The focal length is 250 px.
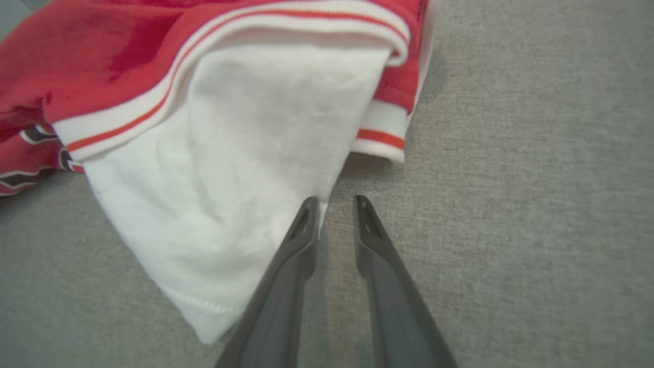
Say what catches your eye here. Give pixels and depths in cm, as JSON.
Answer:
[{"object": "white sleeve", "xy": [230, 153], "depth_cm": 8.8}]

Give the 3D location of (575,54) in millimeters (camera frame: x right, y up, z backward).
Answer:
(117, 61, -112)

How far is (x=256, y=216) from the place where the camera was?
91mm

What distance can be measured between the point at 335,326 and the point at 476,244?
0.059 meters

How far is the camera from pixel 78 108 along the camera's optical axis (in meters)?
0.108

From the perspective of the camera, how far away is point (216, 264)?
8.8cm

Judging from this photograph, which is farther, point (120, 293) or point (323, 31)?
point (120, 293)

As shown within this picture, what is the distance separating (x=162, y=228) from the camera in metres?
0.093

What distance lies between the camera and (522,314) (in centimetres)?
8.0

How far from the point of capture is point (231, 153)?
0.088 meters

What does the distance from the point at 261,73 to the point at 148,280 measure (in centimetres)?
10.7

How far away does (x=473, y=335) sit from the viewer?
0.268 ft

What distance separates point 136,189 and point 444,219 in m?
0.121

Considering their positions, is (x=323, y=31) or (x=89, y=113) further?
(x=89, y=113)

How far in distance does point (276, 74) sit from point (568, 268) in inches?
4.48

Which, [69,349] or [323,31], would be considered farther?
[69,349]

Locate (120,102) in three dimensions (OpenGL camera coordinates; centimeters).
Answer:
(-9.2, 3.6, -10.9)

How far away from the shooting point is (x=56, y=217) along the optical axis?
5.46 inches
